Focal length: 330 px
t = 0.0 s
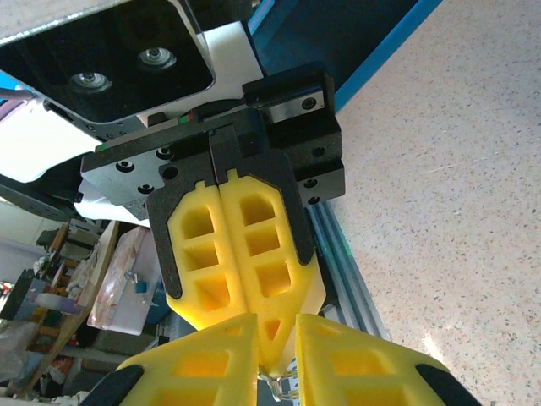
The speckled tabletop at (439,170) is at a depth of 41 cm.
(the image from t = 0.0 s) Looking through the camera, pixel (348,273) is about 46 cm away.
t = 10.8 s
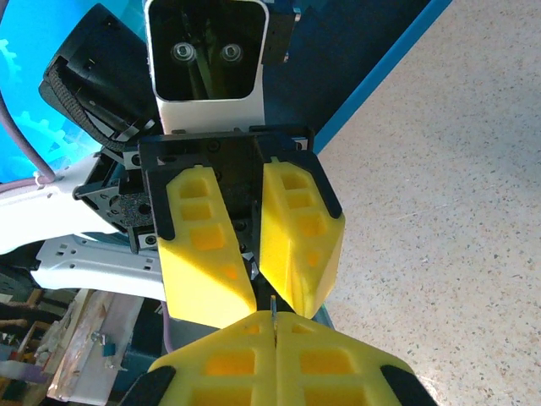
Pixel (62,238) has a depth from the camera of 39 cm.
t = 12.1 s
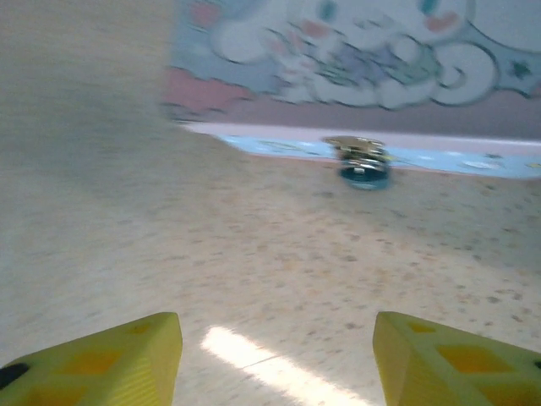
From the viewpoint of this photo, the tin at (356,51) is 12 cm away.
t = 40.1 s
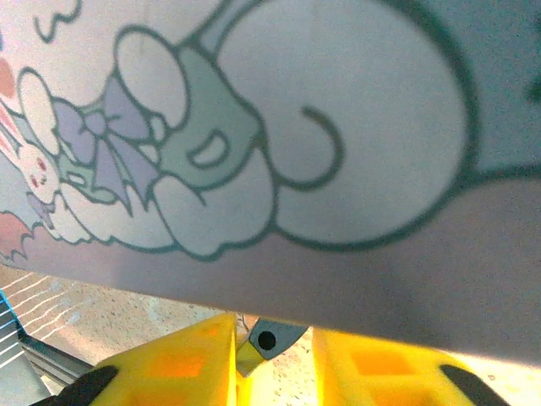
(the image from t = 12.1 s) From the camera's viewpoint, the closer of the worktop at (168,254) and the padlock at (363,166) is the padlock.
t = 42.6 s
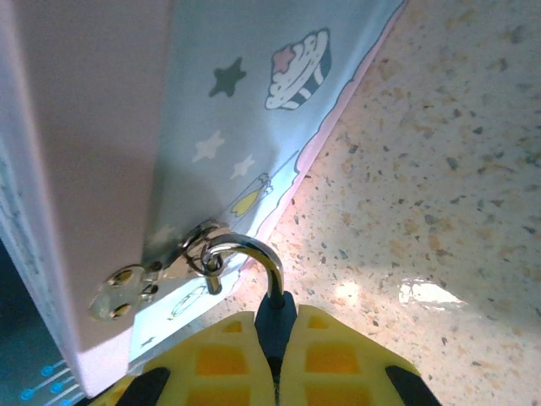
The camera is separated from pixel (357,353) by 7 cm.
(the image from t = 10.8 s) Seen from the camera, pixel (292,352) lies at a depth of 7 cm.
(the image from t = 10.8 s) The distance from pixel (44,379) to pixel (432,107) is 203 cm.
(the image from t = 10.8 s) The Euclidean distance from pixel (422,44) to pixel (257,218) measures 55 cm.
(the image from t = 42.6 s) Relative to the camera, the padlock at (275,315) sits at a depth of 9 cm.
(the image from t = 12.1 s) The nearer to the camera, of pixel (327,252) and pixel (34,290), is pixel (327,252).
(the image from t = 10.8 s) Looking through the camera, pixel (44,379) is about 162 cm away.
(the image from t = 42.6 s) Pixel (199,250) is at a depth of 8 cm.
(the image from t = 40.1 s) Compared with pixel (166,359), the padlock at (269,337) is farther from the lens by 4 cm.
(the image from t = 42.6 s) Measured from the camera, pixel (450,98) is 7 cm away.
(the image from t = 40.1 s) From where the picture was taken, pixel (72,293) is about 30 cm away.
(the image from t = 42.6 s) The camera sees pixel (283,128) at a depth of 8 cm.
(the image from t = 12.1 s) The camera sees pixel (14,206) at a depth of 30 cm.
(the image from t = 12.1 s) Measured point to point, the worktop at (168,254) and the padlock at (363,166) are 15 cm apart.
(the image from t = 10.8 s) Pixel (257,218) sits 16 cm from the camera.
